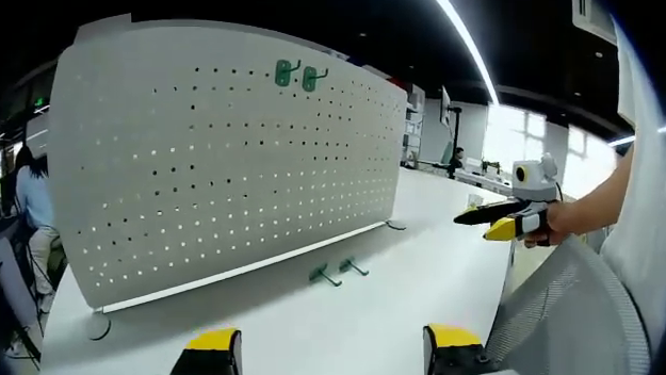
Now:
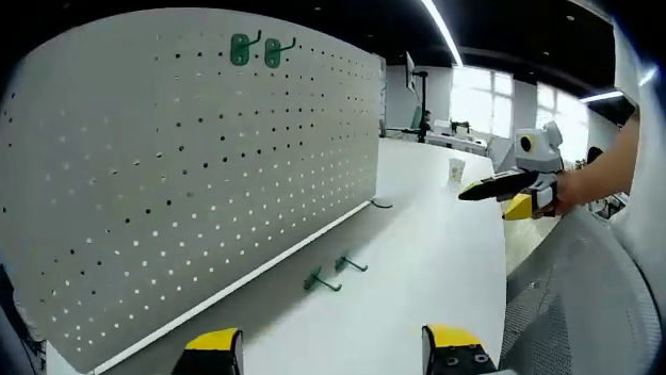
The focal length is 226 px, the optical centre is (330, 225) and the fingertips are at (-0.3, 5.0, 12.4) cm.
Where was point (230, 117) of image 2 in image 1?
[267, 127]
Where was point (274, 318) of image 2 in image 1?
[276, 299]
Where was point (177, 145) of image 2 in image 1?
[212, 142]
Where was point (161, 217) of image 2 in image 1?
[185, 197]
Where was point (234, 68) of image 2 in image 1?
[277, 88]
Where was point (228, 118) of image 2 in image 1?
[265, 128]
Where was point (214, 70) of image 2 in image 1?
[260, 87]
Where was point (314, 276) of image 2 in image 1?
[319, 271]
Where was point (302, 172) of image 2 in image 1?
[323, 182]
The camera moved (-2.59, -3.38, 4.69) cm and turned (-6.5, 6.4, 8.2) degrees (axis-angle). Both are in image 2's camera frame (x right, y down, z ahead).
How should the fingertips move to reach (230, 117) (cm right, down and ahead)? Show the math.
Same point in image 1: (267, 127)
Lens distortion: too large to triangulate
Estimated depth ≈ 22.0 cm
Right of the camera ≈ -11.5 cm
Down from the camera ≈ -12.4 cm
Offset = (right, down, depth) - fingertips = (-11.5, -12.4, 22.0) - (-0.3, 5.0, 12.4) = (-11.2, -17.4, 9.6) cm
Between the fingers? no
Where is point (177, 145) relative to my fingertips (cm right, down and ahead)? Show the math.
Same point in image 1: (212, 142)
Lens distortion: too large to triangulate
Estimated depth ≈ 18.1 cm
Right of the camera ≈ -15.7 cm
Down from the camera ≈ -8.2 cm
Offset = (right, down, depth) - fingertips = (-15.7, -8.2, 18.1) - (-0.3, 5.0, 12.4) = (-15.4, -13.2, 5.7) cm
Between the fingers? no
